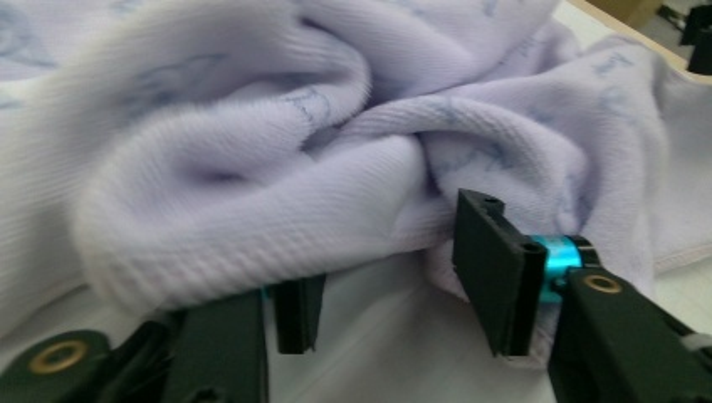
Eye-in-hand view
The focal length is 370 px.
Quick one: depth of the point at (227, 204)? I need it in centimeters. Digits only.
7.2
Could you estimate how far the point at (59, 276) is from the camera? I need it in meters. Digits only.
0.077
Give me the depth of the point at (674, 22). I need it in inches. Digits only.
94.3
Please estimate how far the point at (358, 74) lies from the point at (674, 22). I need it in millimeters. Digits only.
3311
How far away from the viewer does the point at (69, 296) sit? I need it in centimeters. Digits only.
7.9
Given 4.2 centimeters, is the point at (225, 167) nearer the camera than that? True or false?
False
